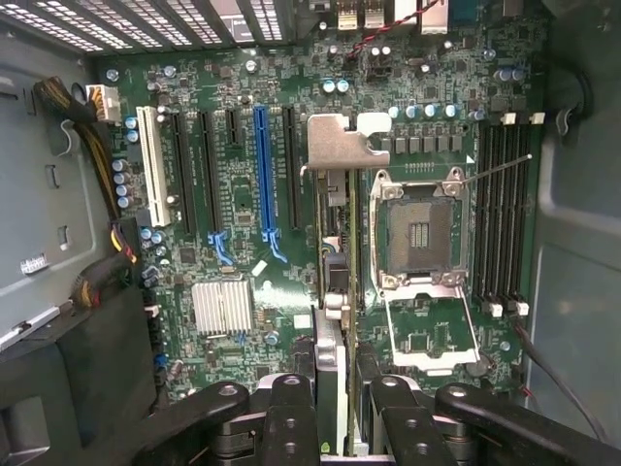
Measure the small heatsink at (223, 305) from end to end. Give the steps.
Physical size ≈ 4.6 cm
Opposite edges: (194, 309), (251, 303)
Apparent size = √((251 - 194)² + (309 - 303)²) = 57 px
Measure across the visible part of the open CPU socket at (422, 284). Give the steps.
Physical size ≈ 13.9 cm
Opposite edges: (416, 180), (428, 374)
Apparent size = √((428 - 416)² + (374 - 180)²) = 194 px
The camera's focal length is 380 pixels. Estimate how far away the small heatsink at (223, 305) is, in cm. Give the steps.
Distance from the camera = focal length × physical size / apparent size = 380 × 4.6 / 57 = 30.7 cm
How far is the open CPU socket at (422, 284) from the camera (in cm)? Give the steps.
Distance from the camera = focal length × physical size / apparent size = 380 × 13.9 / 194 = 27.2 cm
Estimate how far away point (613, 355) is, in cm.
22.7
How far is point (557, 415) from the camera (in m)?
0.279
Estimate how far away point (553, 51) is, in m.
0.265
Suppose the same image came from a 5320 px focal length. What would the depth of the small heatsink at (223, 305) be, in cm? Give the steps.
Distance from the camera = focal length × physical size / apparent size = 5320 × 4.6 / 57 = 429.3 cm
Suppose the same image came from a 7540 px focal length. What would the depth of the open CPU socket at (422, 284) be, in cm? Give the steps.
Distance from the camera = focal length × physical size / apparent size = 7540 × 13.9 / 194 = 540.2 cm
